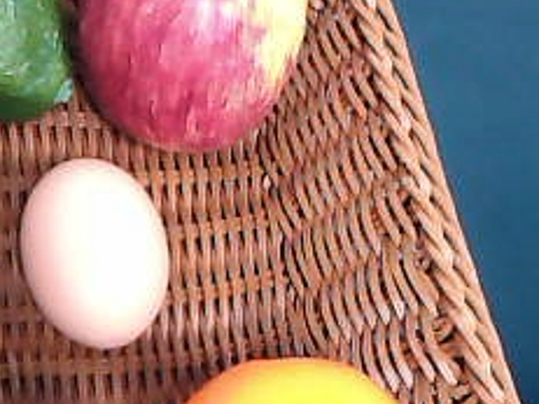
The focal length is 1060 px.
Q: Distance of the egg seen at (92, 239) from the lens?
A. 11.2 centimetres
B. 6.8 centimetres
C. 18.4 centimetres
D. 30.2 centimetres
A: D.
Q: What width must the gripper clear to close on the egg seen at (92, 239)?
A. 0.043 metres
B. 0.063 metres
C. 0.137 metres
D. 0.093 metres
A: A.
